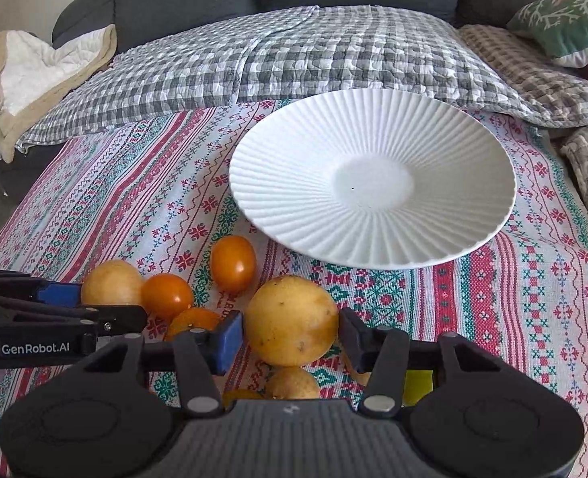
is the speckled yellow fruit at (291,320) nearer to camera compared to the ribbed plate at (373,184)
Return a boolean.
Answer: True
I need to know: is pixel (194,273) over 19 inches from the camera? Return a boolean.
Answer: False
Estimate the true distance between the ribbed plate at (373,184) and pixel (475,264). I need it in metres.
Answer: 0.102 metres
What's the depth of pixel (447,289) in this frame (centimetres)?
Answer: 16.8 centimetres
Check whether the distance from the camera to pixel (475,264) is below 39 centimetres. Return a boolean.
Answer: True
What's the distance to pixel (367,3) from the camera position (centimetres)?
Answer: 56.9 centimetres
